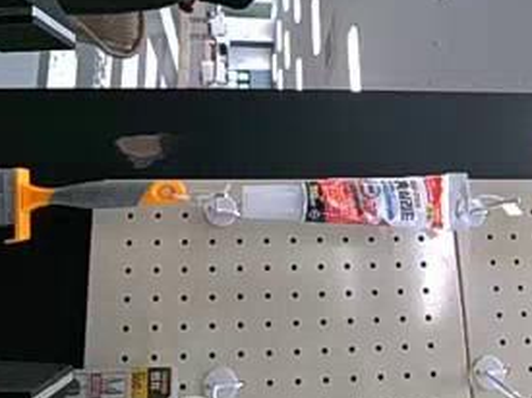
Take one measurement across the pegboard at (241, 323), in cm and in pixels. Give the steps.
Actual size ≈ 39.2 cm
Endpoints: (88, 323), (459, 323)
Apparent size = 459 - 88 = 371 px
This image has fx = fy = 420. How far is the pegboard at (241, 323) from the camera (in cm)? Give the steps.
Distance = focal length × actual size / apparent size = 420 × 39.2 / 371 = 44.4 cm
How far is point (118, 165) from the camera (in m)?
0.49
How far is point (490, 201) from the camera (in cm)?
48.3
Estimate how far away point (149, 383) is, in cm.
35.3
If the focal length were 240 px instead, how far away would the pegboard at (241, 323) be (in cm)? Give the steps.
Distance = focal length × actual size / apparent size = 240 × 39.2 / 371 = 25.4 cm
